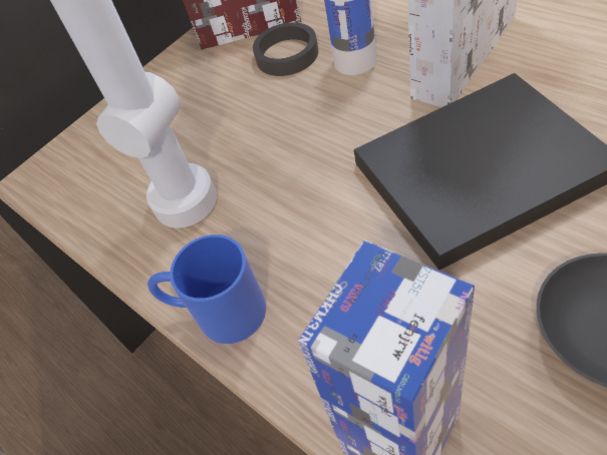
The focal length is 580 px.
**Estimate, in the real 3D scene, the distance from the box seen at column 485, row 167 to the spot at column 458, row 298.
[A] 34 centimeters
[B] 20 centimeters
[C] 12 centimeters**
[A]

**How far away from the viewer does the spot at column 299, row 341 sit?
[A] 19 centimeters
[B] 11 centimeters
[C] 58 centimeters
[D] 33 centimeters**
[D]

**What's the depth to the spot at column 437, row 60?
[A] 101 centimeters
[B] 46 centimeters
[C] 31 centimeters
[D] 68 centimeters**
[D]

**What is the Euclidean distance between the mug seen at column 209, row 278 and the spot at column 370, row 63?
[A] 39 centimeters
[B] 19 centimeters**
[A]

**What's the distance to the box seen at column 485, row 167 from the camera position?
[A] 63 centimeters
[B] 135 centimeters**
[A]

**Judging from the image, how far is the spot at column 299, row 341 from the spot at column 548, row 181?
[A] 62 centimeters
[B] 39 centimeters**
[B]

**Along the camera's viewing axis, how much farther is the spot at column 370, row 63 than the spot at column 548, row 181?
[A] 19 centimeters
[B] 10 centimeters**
[A]

